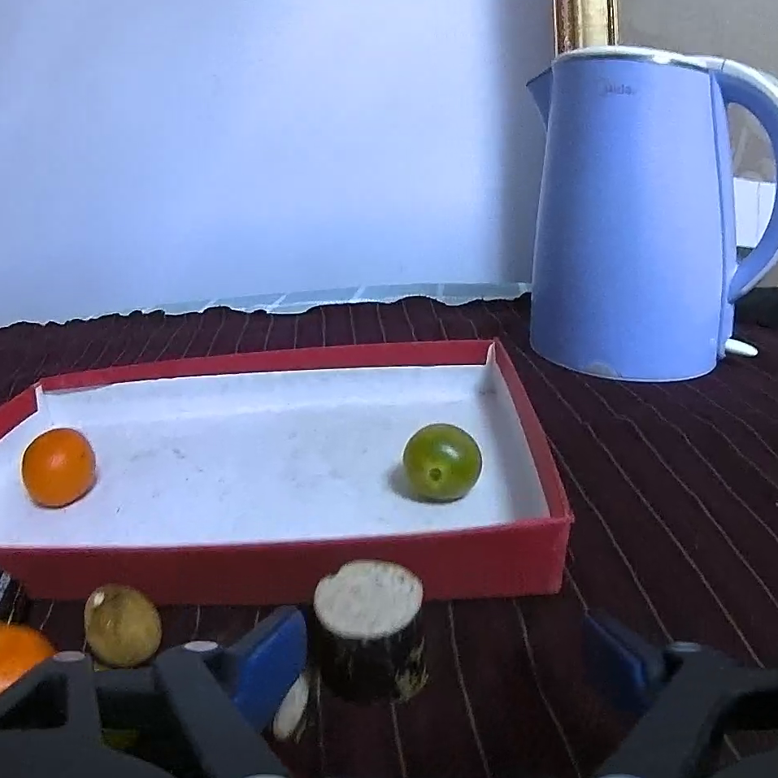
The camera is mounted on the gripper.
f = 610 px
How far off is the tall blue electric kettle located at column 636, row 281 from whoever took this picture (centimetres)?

37.3

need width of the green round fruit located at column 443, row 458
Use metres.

0.034

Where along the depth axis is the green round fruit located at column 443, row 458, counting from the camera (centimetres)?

25.3

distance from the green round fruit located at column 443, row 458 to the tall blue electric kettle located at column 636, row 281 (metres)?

0.212

